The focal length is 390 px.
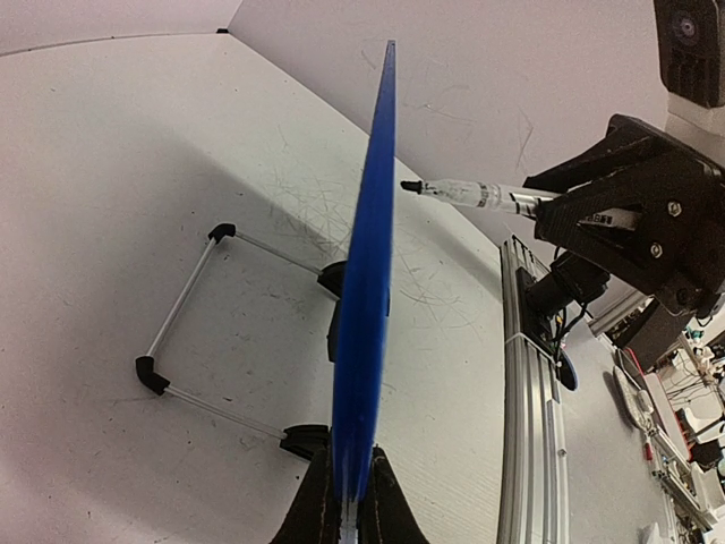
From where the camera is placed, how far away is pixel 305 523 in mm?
61

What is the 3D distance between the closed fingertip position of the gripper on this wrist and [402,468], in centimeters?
20.6

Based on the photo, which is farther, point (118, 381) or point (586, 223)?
point (118, 381)

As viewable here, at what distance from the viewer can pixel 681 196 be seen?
11.8 centimetres

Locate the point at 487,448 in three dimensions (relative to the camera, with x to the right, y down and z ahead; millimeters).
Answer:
(132, 180, 334)

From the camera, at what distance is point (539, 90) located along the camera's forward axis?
0.59m

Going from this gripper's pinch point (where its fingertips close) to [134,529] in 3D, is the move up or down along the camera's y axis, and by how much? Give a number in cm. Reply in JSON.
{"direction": "down", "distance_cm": 8.3}

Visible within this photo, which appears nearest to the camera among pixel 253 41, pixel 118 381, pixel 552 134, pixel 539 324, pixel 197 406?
pixel 118 381

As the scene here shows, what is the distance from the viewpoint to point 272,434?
22.9cm

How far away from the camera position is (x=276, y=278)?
12.79 inches

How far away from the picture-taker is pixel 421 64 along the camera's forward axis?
63.6 cm

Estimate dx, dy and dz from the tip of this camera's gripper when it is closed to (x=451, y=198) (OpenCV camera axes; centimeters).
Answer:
(3.3, -7.4, 3.4)

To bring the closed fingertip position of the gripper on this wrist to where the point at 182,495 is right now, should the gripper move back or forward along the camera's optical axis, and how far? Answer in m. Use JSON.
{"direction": "forward", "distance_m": 0.077}

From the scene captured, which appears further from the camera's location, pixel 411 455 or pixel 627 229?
pixel 411 455

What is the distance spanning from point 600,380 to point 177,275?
756 millimetres

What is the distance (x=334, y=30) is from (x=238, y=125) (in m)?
0.36

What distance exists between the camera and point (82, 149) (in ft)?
0.91

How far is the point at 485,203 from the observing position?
0.13 m

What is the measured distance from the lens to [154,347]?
0.22 meters

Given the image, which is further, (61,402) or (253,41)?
(253,41)

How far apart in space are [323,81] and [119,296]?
626 mm

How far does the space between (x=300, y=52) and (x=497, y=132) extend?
417mm

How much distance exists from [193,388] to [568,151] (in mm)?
703

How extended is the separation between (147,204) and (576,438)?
0.58 meters

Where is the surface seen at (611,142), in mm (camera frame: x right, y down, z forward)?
(115, -54, 139)

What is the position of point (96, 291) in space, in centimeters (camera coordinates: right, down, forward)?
(-16.9, 1.8, 21.6)

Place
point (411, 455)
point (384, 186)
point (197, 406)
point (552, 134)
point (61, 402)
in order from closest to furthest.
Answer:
point (384, 186) → point (61, 402) → point (197, 406) → point (411, 455) → point (552, 134)
